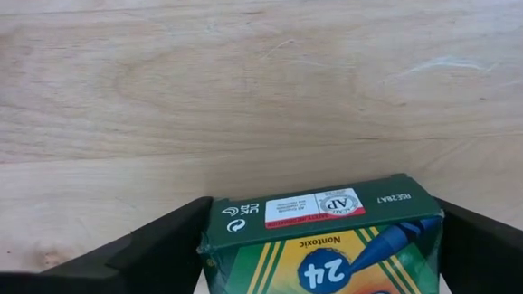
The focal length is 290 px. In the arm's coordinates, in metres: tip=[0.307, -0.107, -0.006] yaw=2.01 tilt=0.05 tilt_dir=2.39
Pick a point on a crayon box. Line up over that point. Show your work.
Crayon box: pixel (320, 256)
Spot straight below the gripper: (318, 210)
Offset right in the image ≈ -0.002 m
Offset up in the image ≈ 0.000 m
Image right, in the arm's axes = (cos(yaw), sin(yaw)) = (cos(2.01), sin(2.01)) = (-0.425, 0.905)
Image up, in the arm's axes = (-sin(yaw), cos(yaw)) = (-0.905, -0.425)
Move = offset right * image right + offset up * image up = -0.002 * (-0.425, 0.905) + 0.000 * (-0.905, -0.425) = (0.001, -0.002) m
New position = tip + move = (0.307, -0.107) + (0.001, -0.002) = (0.308, -0.109) m
Length of the move = sqrt(0.001^2 + (-0.002)^2) = 0.002 m
Lined up to begin with (within 0.02 m)? 0.002 < 0.02, so yes
